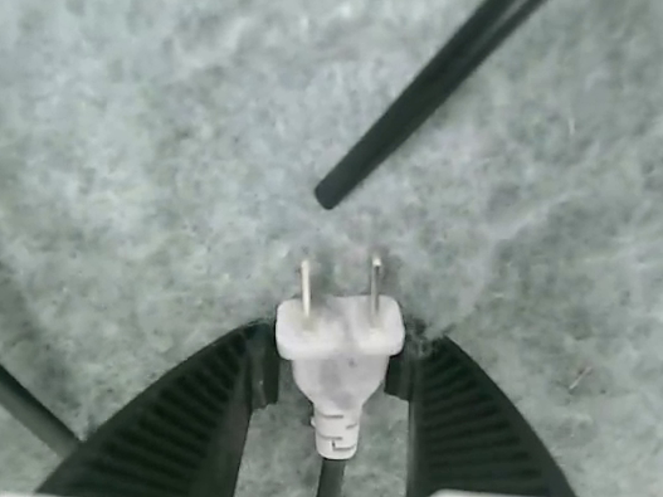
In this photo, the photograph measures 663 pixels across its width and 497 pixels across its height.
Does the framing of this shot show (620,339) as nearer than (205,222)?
No

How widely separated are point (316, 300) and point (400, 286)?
0.060ft

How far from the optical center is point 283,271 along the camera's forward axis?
0.372ft

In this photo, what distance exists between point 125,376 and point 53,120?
5.4 cm

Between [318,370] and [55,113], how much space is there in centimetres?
6.6

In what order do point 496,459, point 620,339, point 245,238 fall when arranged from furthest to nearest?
point 620,339, point 245,238, point 496,459

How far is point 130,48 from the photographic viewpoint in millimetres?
92

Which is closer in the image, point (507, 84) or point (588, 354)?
point (507, 84)

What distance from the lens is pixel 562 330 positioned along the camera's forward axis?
13.1 centimetres

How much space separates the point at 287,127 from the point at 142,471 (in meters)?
0.060

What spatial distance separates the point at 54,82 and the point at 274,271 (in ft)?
0.169

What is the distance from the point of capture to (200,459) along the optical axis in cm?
8.9

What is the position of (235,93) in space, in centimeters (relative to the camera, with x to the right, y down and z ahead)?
(-1.7, -2.7, 9.7)

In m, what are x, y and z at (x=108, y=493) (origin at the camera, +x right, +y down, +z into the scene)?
(-0.031, 0.034, 0.079)

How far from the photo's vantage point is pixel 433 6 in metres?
0.097

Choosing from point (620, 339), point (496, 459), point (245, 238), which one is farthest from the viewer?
point (620, 339)

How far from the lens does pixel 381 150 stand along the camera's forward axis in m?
0.103

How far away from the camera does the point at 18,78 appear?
91mm

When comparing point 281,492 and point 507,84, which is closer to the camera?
point 507,84

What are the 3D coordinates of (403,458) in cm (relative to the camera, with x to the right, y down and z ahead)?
(1.7, 5.1, 14.1)

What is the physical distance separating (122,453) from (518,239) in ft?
0.275

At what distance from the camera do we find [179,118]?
3.84 inches

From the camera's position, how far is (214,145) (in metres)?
0.101
